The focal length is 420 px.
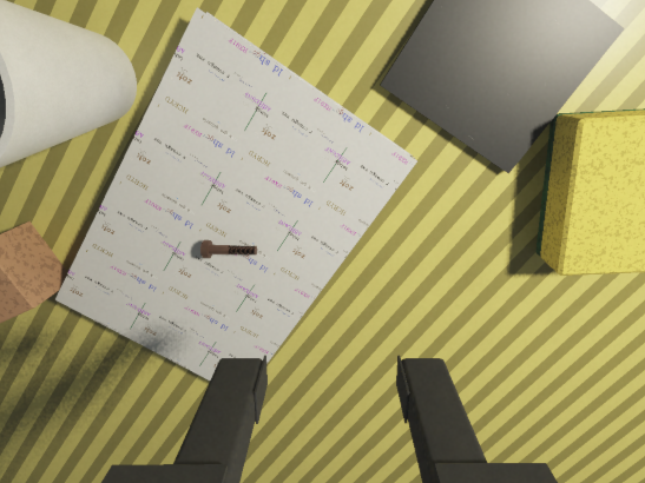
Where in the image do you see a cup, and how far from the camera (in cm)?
(38, 79), 15.8 cm

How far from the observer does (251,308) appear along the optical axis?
279 mm

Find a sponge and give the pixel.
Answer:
(611, 190)

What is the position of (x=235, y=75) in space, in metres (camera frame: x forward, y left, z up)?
(0.225, 0.047, 0.090)

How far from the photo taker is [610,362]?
0.297 m

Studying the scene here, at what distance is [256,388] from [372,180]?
15.8 centimetres

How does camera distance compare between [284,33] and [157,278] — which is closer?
[284,33]

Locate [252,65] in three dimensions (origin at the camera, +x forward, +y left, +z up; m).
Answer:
(0.223, 0.037, 0.095)

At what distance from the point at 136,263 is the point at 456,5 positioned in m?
0.242

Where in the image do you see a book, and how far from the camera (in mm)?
(229, 186), 249 mm

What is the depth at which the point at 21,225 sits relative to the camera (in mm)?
277

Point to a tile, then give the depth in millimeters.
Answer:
(500, 52), 220 millimeters

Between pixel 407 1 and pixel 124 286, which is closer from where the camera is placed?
pixel 407 1

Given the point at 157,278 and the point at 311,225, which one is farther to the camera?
the point at 157,278

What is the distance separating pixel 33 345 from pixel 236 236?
0.191 meters

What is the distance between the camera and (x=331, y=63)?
235 mm

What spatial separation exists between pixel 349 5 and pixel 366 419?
29.1cm

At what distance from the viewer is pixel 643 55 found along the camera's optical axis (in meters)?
0.222

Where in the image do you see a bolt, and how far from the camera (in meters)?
(225, 250), 0.255 meters

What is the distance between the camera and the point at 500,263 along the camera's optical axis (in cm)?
27.4

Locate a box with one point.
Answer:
[8,277]

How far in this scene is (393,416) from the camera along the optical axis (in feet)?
1.076

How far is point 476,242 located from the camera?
0.884 feet
